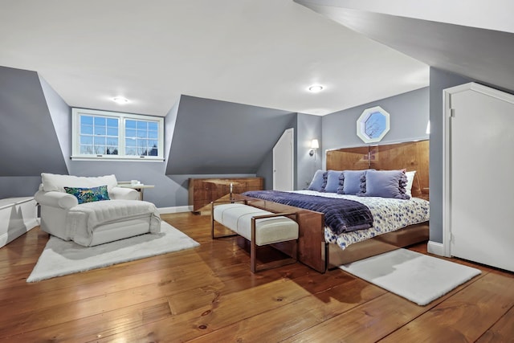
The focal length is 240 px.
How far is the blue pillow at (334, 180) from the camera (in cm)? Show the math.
Endpoints: (335, 170), (331, 192)
True size ≈ 37.1 cm
Size in pixels = √((335 − 331)² + (192 − 170)²) = 22 px
Depth = focal length × true size / size in pixels = 240 × 37.1 / 22 = 404.7 cm
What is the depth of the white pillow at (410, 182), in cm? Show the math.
Endpoints: (415, 170), (410, 197)
True size ≈ 39.2 cm
Size in pixels = √((415 − 410)² + (197 − 170)²) = 27 px
Depth = focal length × true size / size in pixels = 240 × 39.2 / 27 = 348.4 cm
